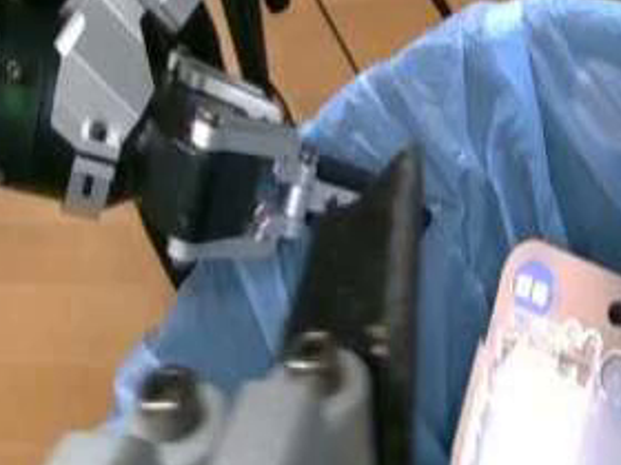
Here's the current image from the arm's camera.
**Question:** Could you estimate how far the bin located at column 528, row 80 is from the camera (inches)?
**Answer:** around 10.4 inches

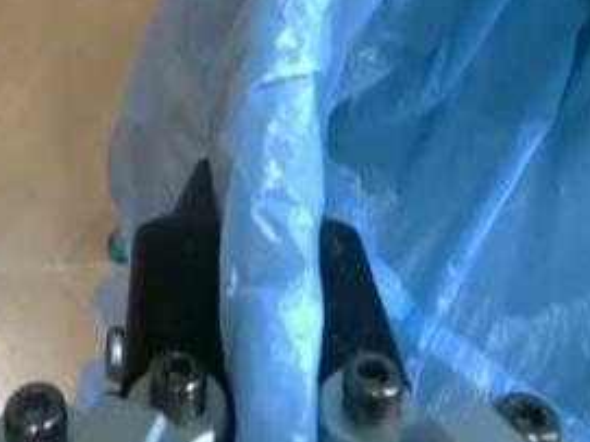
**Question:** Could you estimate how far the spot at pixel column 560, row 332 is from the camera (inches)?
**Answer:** around 9.1 inches

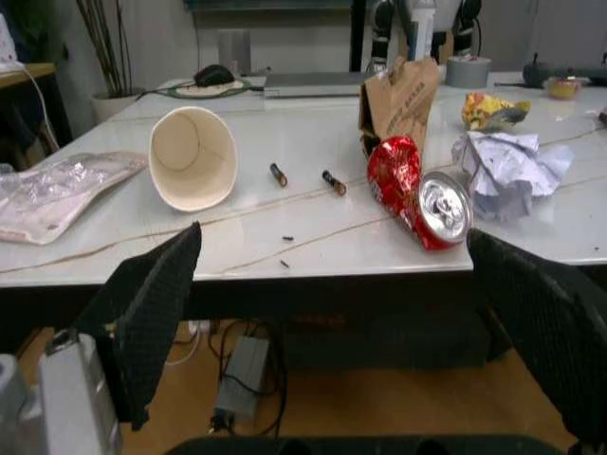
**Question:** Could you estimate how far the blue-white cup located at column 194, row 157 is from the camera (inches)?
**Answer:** around 13.8 inches

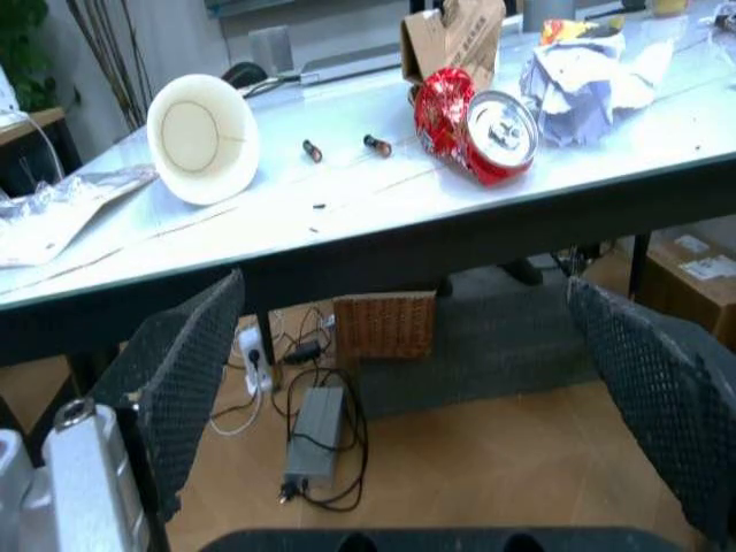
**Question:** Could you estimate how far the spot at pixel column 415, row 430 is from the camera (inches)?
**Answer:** around 43.6 inches

